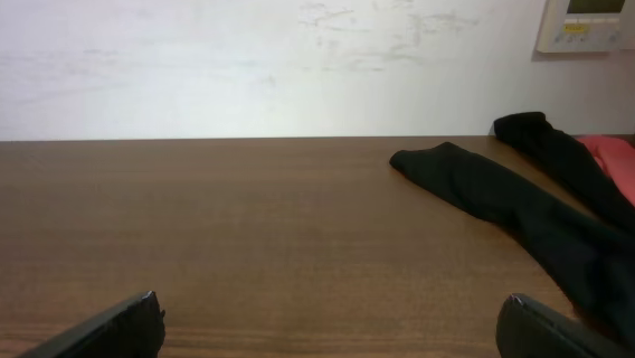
- I wonder if the spot at (170, 40) is further away from the camera than the spot at (110, 304). (yes/no)
- Yes.
- I wonder if the spot at (426, 195) is further away from the camera than the spot at (258, 128). (yes/no)
- No.
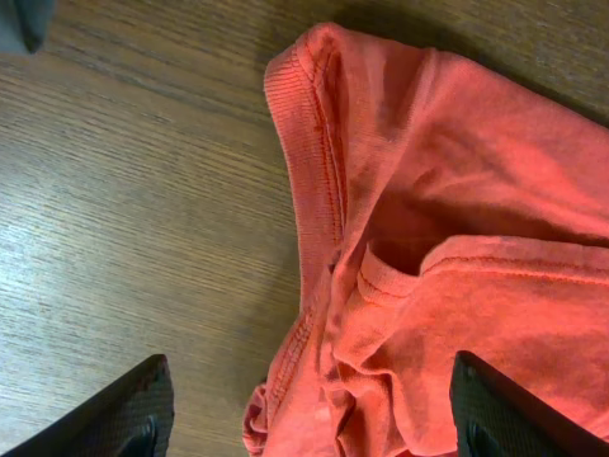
- I wonder if the spot at (53, 89) is further away from the camera than the spot at (368, 67). (yes/no)
- Yes.
- I wonder if the spot at (360, 142) is further away from the camera than the spot at (544, 430). (yes/no)
- Yes.
